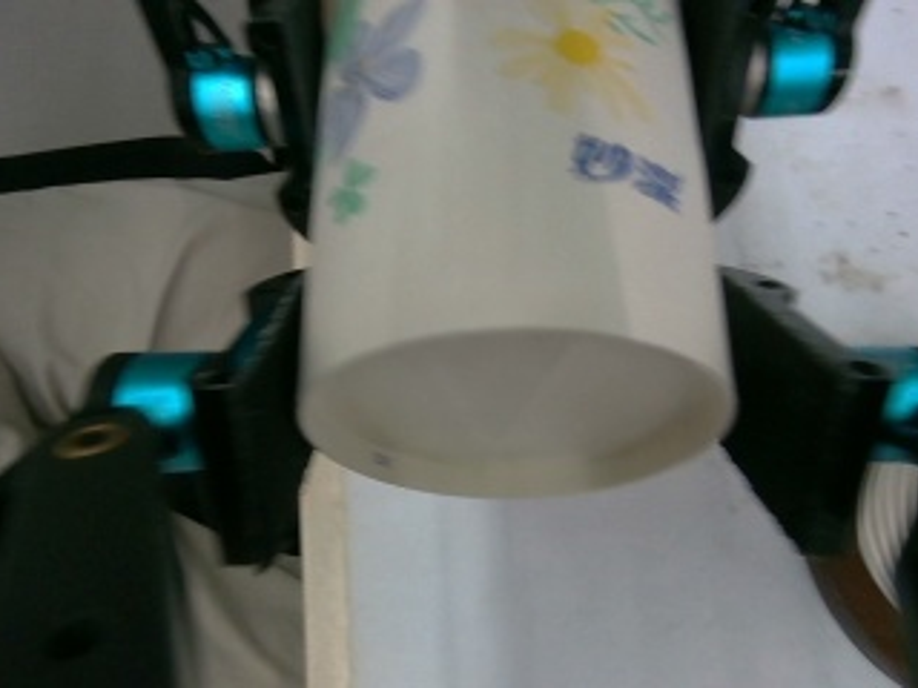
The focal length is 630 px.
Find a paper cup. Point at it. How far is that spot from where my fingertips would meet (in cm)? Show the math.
Where the fingertips would meet: at (510, 379), depth ≈ 11.2 cm
Paper cup: at (514, 348), depth ≈ 6.2 cm
Ahead = object depth - fingertip depth = 6.2 - 11.2 = -5.0 cm
Right of the fingertips ≈ -0.3 cm
Down from the fingertips ≈ -0.6 cm
Total distance = √(ahead² + right² + down²) = √((-5.0)² + (-0.3)² + (-0.6)²) = 5.0 cm
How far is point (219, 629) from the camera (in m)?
0.30
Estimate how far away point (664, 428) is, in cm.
8.0
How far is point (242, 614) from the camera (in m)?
0.30
